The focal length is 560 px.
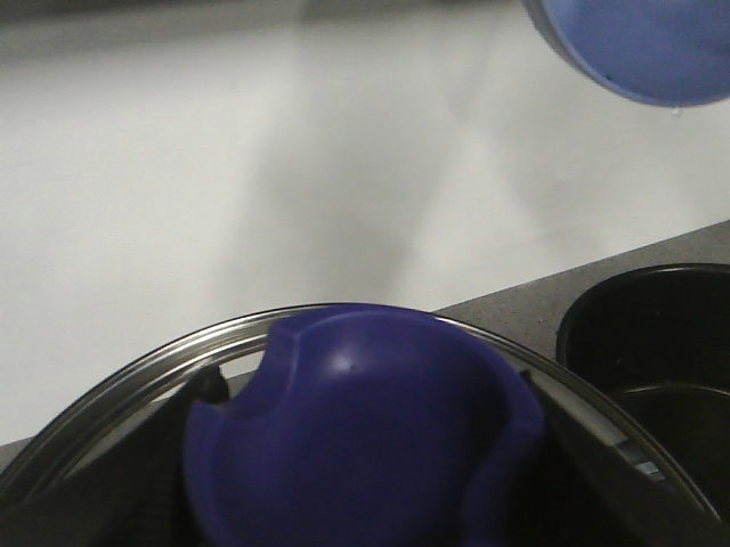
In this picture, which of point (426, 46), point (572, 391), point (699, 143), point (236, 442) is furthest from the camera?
point (699, 143)

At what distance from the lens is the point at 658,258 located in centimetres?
57.3

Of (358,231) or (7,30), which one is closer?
(7,30)

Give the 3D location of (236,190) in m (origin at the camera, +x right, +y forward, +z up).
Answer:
(-0.090, 0.391, 0.042)

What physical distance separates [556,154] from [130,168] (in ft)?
1.081

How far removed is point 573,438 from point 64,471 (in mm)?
135

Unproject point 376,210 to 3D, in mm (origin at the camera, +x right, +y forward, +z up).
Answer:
(9, 440, 32)

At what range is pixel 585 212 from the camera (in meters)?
0.517

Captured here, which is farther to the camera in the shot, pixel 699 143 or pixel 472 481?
pixel 699 143

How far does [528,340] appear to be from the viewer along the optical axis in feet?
1.575

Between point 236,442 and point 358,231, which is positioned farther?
point 358,231

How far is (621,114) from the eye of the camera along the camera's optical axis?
47.5 cm

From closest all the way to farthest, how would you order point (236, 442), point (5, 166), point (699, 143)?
1. point (236, 442)
2. point (5, 166)
3. point (699, 143)

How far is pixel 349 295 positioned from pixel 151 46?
0.789 ft

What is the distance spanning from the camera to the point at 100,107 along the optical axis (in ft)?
1.097

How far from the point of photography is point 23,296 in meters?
0.373

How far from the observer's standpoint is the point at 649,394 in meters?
0.360

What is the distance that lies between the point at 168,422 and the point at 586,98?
0.450 m

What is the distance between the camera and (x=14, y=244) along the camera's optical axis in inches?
13.95

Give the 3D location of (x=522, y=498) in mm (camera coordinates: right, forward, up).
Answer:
(25, 88, -39)

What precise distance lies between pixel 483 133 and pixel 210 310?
0.250 m

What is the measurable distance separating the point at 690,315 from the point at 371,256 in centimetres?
22.9

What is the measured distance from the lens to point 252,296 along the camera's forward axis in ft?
1.437
